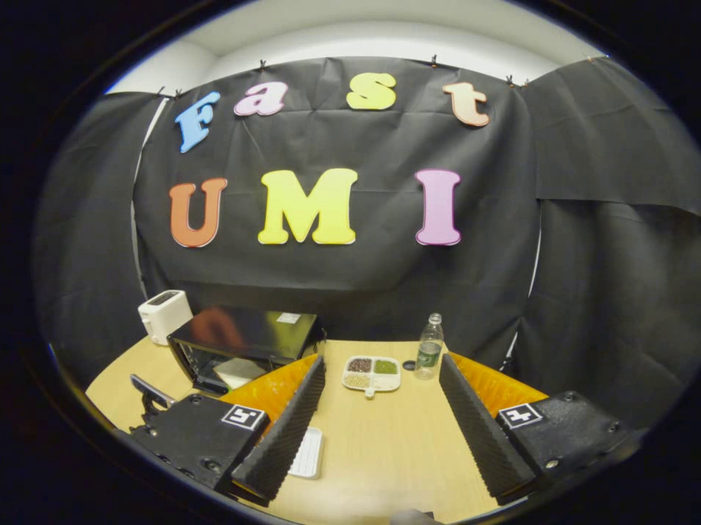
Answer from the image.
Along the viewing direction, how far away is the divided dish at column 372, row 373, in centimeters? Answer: 57.3 centimeters
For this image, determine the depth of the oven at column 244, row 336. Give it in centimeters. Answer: 46.4 centimeters
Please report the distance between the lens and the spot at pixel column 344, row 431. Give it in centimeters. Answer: 37.7 centimeters
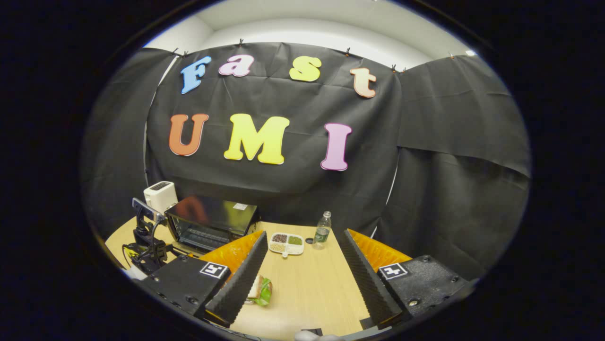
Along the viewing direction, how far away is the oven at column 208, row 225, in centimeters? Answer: 40.4 centimeters
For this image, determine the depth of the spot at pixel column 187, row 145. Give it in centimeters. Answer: 70.4 centimeters
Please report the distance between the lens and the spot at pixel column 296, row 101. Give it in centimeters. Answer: 76.7 centimeters
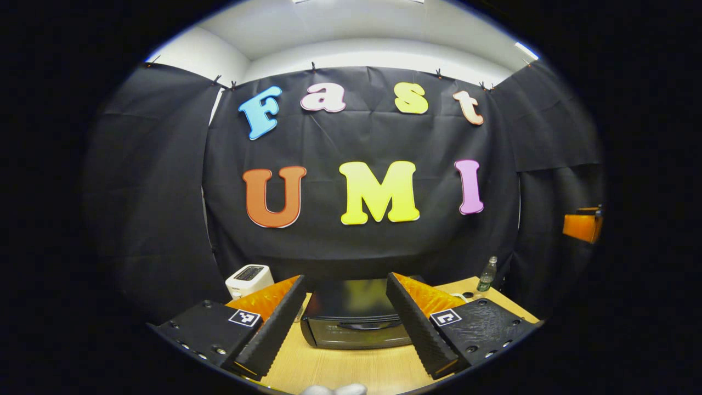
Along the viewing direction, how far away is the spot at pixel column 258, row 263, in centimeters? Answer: 66.7 centimeters
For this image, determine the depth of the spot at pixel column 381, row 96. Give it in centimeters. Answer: 68.9 centimeters
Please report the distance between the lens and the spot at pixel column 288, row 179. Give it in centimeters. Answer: 69.0 centimeters
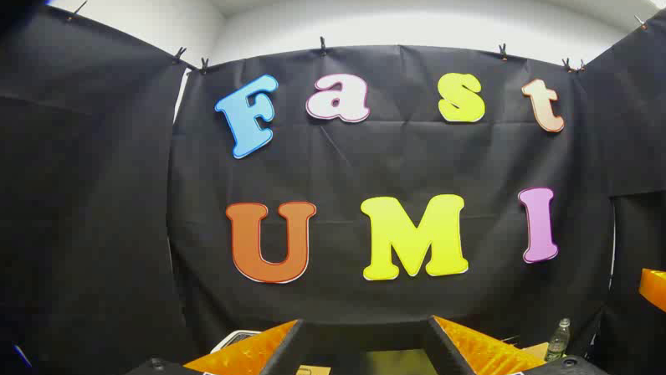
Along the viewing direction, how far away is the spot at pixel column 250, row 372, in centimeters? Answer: 7.6 centimeters
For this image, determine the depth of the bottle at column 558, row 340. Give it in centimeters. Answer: 36.1 centimeters
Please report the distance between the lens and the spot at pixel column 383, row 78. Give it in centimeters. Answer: 85.6 centimeters
